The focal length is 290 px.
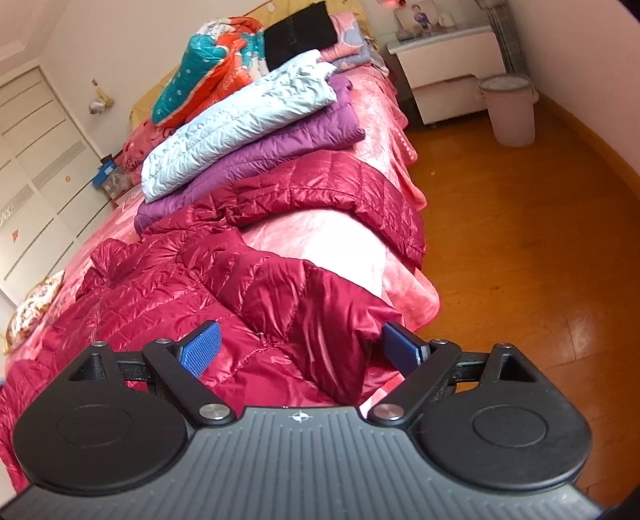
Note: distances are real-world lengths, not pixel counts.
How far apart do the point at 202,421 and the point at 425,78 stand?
4.751 feet

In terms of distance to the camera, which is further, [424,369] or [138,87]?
[138,87]

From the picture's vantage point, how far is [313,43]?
107.1 cm

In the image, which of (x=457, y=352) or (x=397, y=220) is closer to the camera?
(x=457, y=352)

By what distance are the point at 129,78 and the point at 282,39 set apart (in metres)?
1.468

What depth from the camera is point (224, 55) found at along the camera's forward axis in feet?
3.479

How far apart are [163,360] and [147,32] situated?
2.385 meters

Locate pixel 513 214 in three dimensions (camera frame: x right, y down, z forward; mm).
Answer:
(661, -129, 768)

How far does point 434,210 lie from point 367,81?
511mm

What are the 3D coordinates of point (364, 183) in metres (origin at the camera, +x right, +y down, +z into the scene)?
(0.084, -0.097, 0.391)

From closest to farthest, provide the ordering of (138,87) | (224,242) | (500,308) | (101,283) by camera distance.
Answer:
(224,242)
(101,283)
(500,308)
(138,87)

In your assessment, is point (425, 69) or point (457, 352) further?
point (425, 69)

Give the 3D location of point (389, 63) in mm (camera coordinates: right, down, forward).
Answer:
(444, -979, 1257)

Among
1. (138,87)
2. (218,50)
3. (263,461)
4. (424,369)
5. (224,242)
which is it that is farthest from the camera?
(138,87)

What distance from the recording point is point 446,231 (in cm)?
88.9

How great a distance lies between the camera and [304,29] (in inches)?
42.68

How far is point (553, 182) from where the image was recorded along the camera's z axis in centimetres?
74.4

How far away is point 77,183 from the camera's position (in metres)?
2.200

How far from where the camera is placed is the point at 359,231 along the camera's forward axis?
35.7cm

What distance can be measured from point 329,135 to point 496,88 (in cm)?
87.4

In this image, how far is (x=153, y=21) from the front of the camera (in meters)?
1.412

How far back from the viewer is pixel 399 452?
0.148ft

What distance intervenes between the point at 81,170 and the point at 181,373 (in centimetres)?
313.1
